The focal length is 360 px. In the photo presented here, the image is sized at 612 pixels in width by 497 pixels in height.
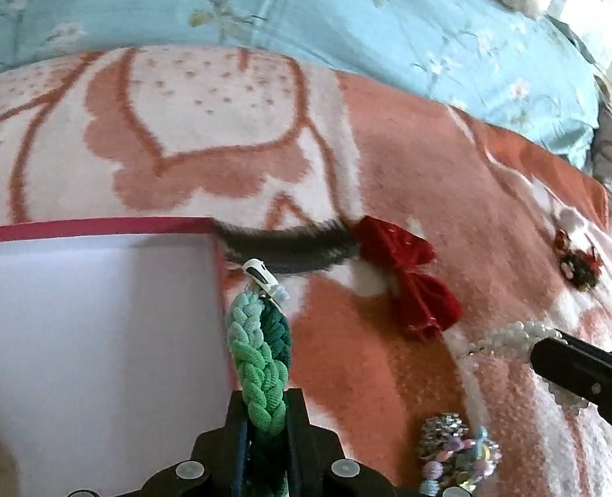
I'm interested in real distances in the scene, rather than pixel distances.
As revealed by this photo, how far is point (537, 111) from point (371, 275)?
23.64 inches

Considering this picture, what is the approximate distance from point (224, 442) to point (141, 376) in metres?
0.124

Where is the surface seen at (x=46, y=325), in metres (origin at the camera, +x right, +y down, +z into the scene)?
(-0.163, 0.043, 0.184)

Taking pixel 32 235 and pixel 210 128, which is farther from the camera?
pixel 210 128

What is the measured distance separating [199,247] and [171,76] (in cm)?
22.7

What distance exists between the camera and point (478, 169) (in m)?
0.484

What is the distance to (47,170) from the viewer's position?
0.263 metres

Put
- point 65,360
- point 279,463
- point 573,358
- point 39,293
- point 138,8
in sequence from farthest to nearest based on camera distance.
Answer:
point 138,8, point 39,293, point 65,360, point 573,358, point 279,463

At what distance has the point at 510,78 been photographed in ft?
1.794

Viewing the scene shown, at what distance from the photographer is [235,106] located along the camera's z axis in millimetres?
382

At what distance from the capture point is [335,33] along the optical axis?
1.384ft

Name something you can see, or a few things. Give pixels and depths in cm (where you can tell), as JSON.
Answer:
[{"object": "green braided hair band", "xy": [260, 359]}, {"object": "little white charm", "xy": [263, 274]}, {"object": "pink box", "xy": [74, 312], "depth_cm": 19.7}]

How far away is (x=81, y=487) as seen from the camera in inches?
5.16

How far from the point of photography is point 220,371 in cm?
20.3

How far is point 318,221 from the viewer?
33.3cm

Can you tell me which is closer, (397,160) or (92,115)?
(92,115)

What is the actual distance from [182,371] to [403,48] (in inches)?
19.82

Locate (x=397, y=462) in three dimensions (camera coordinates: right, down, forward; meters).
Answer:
(0.065, 0.138, 0.205)
